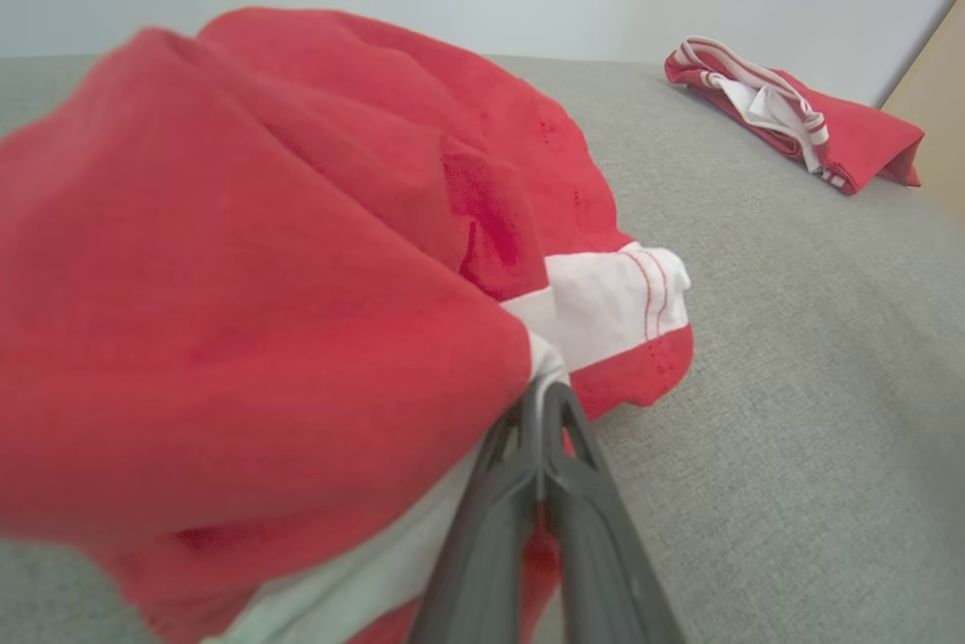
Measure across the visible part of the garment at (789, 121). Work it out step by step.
Real span ≈ 23.7 cm
Endpoints: (664, 68), (916, 175)
Span in the image = √((916 − 664)² + (175 − 68)²) = 274 px
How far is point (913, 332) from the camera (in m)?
0.28
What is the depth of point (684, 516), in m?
0.16
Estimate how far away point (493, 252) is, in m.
0.13
